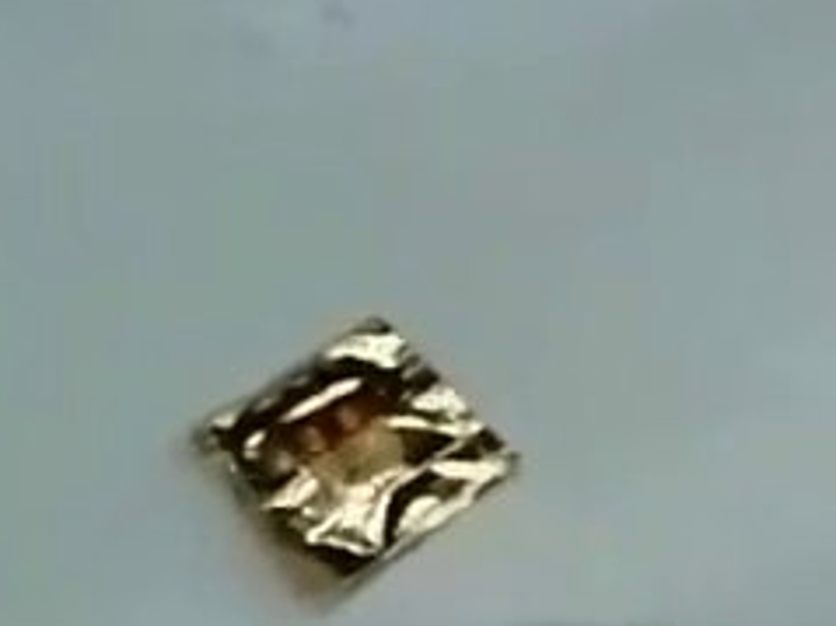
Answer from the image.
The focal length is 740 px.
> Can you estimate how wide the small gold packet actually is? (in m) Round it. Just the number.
0.06
